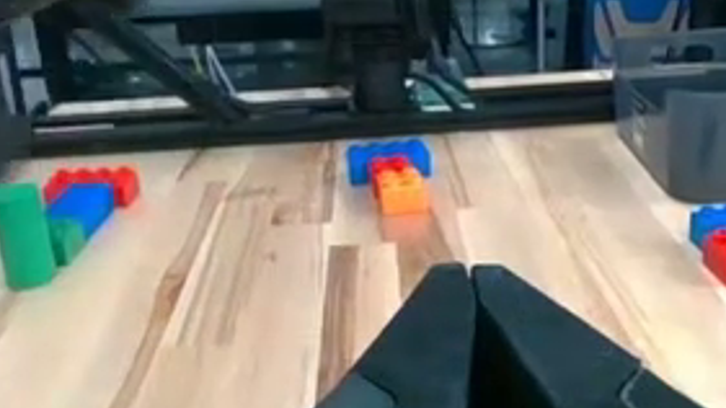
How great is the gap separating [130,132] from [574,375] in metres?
0.741

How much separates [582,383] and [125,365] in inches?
15.94

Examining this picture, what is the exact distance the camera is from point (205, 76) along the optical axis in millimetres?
755

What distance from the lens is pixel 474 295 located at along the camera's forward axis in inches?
3.75

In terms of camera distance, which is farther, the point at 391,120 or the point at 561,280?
the point at 391,120

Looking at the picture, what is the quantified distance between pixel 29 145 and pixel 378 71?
305 mm

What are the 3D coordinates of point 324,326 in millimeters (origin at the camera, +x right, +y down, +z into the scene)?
(-21, 67, 470)

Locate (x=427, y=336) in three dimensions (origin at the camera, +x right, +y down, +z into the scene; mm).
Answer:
(6, 13, 83)

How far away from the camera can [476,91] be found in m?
0.817

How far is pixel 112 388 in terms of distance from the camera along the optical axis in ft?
1.408

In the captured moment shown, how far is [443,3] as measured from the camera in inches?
44.17

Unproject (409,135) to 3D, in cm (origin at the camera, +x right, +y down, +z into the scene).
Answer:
(4.3, -6.2, 75.8)

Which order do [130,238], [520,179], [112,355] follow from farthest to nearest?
[520,179]
[130,238]
[112,355]

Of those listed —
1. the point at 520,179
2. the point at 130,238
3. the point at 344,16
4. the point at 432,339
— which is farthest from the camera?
the point at 344,16

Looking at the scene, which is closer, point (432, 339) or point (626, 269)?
point (432, 339)

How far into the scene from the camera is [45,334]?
0.482 meters

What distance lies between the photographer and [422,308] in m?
0.092

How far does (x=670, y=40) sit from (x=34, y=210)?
52.5cm

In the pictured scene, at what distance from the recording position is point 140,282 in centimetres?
53.1

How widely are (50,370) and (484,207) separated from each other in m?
0.304

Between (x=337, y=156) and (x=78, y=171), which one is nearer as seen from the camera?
(x=78, y=171)

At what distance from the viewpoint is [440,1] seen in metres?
1.119

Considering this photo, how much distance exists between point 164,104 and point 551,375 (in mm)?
796
